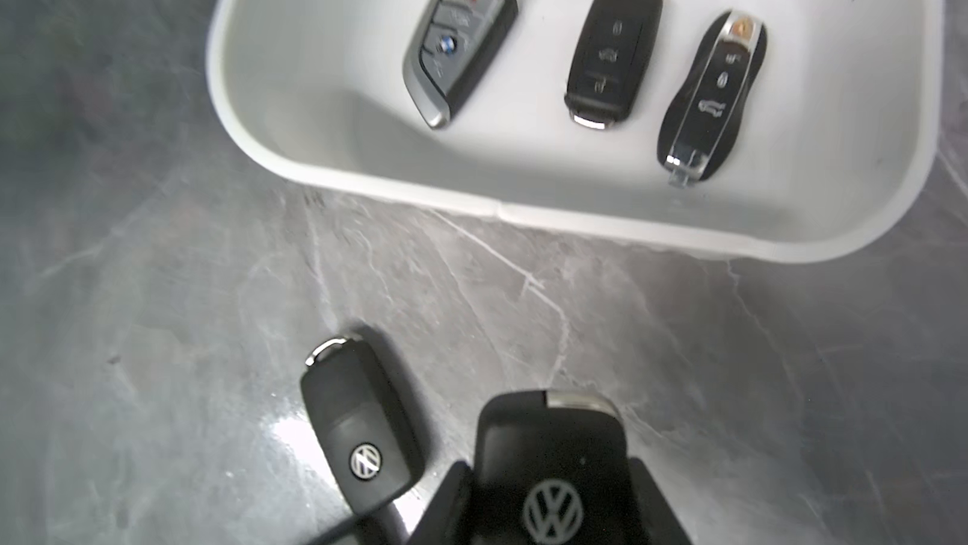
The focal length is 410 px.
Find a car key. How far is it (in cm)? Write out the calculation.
Position in the image: (703, 117)
Endpoints: (682, 85), (742, 115)
Span in the image = sqrt((742 - 682)**2 + (115 - 85)**2) = 67 px
Physical span ~ 2.8 cm
Distance = focal length * physical span / span in the image = 410 * 2.8 / 67 = 17.1 cm
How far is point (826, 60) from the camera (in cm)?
18.0
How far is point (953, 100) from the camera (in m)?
0.189
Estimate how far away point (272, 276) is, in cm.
19.7
